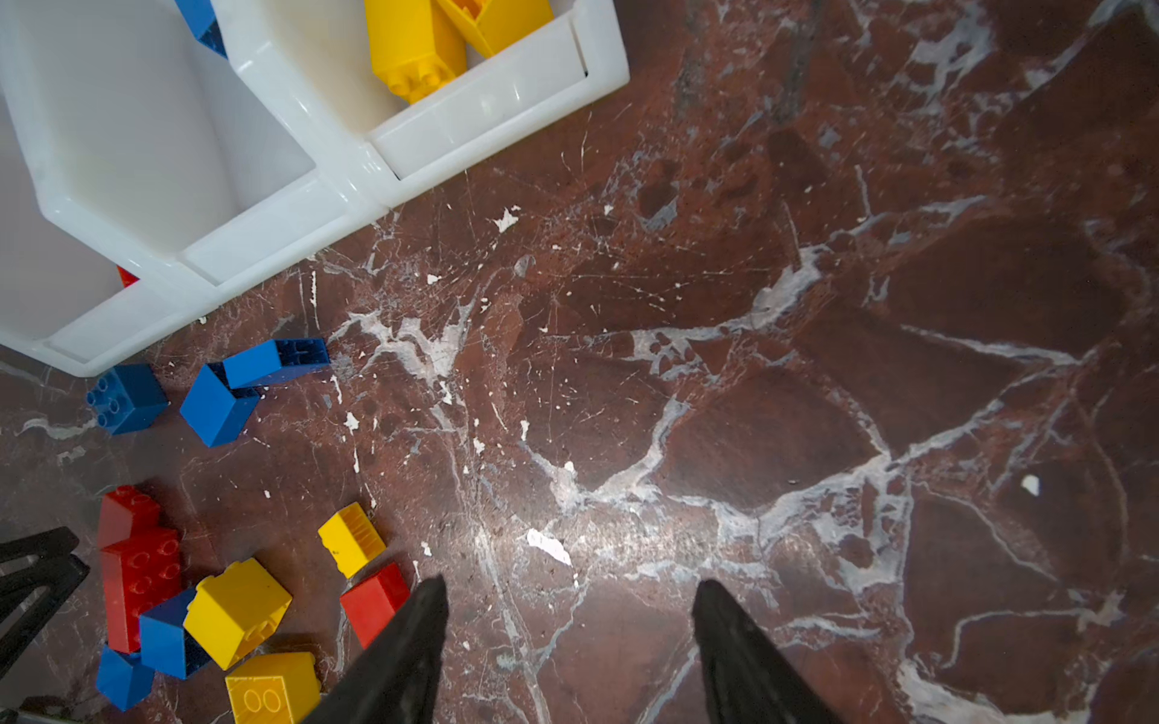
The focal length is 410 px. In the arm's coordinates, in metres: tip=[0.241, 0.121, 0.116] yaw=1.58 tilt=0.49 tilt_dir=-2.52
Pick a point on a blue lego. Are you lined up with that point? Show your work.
Blue lego: pixel (127, 398)
Spot straight below the gripper: (626, 458)
Offset right in the image ≈ -0.320 m
Offset up in the image ≈ 0.017 m
Image right, in the arm's axes = (cos(yaw), sin(yaw)) = (cos(1.58), sin(1.58)) = (-0.009, 1.000)
Image up, in the arm's axes = (-sin(yaw), cos(yaw)) = (-1.000, -0.009)
Move = offset right × image right + offset up × image up = -0.320 × (-0.009, 1.000) + 0.017 × (-1.000, -0.009) = (-0.014, -0.320) m
Goal = tip + move = (0.241, 0.121) + (-0.014, -0.320) = (0.227, -0.199) m
Distance to move = √((-0.014)² + (-0.320)²) = 0.320 m
Lined up (within 0.02 m)? 0.320 ≥ 0.02, so no
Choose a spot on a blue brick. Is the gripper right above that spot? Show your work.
Blue brick: pixel (279, 360)
Spot straight below the gripper: (626, 458)
Offset right in the image ≈ -0.184 m
Offset up in the image ≈ 0.043 m
Image right, in the arm's axes = (cos(yaw), sin(yaw)) = (cos(1.58), sin(1.58)) = (-0.009, 1.000)
Image up, in the arm's axes = (-sin(yaw), cos(yaw)) = (-1.000, -0.009)
Move = offset right × image right + offset up × image up = -0.184 × (-0.009, 1.000) + 0.043 × (-1.000, -0.009) = (-0.041, -0.184) m
Goal = tip + move = (0.241, 0.121) + (-0.041, -0.184) = (0.200, -0.063) m
Distance to move = √((-0.041)² + (-0.184)²) = 0.189 m
Lined up (within 0.02 m)? 0.189 ≥ 0.02, so no
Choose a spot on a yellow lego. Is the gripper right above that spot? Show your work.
Yellow lego: pixel (239, 604)
Spot straight below the gripper: (626, 458)
Offset right in the image ≈ -0.226 m
Offset up in the image ≈ -0.095 m
Image right, in the arm's axes = (cos(yaw), sin(yaw)) = (cos(1.58), sin(1.58)) = (-0.009, 1.000)
Image up, in the arm's axes = (-sin(yaw), cos(yaw)) = (-1.000, -0.009)
Move = offset right × image right + offset up × image up = -0.226 × (-0.009, 1.000) + (-0.095) × (-1.000, -0.009) = (0.097, -0.225) m
Goal = tip + move = (0.241, 0.121) + (0.097, -0.225) = (0.338, -0.104) m
Distance to move = √(0.097² + (-0.225)²) = 0.245 m
Lined up (within 0.02 m)? 0.245 ≥ 0.02, so no
